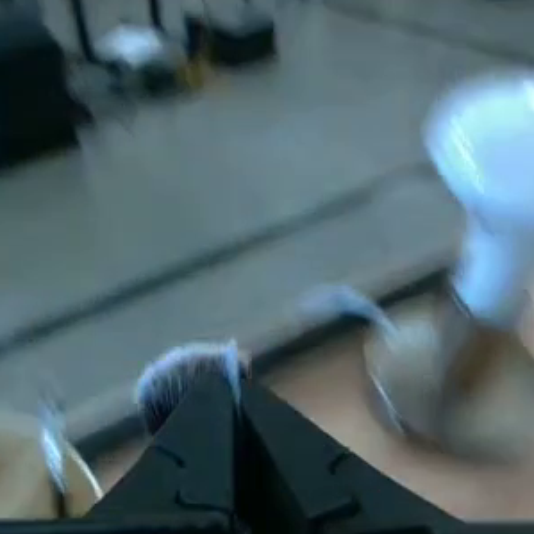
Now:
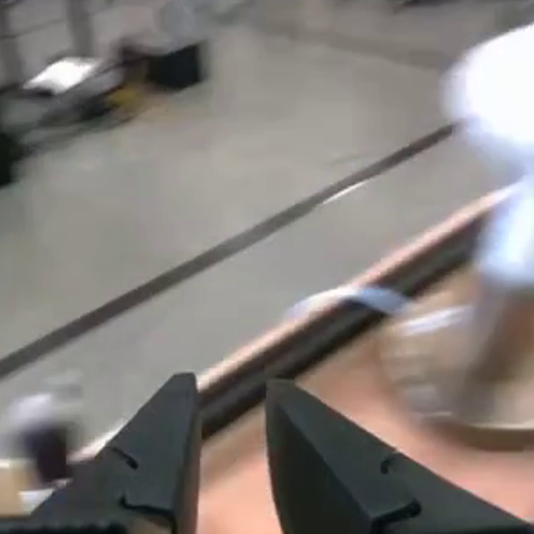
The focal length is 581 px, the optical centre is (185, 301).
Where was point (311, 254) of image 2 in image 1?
[357, 246]
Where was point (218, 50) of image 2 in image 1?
[288, 28]
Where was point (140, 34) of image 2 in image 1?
[218, 8]
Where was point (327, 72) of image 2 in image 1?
[398, 59]
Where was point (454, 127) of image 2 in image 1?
hidden
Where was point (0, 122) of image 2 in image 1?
[69, 85]
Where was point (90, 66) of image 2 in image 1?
[158, 38]
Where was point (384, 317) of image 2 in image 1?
[368, 325]
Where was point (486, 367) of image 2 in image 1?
[448, 384]
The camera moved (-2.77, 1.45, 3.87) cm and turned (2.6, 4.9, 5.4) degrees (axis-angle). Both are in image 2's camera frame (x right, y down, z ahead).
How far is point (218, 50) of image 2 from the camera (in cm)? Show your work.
In image 1: (288, 28)
Lens distortion: small
Corrected for the turn = (288, 28) rotated by (-2.6, -4.9, -5.4) degrees = (212, 56)
Disparity in x = 212 − 218 = -6 px, too small to triangulate
Estimated depth ≈ 341.5 cm
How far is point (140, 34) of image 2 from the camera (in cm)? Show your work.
In image 1: (218, 8)
Lens distortion: small
Corrected for the turn = (218, 8) rotated by (-2.6, -4.9, -5.4) degrees = (142, 41)
Disparity in y = 41 − 34 = 7 px, too small to triangulate
Estimated depth ≈ 323.5 cm
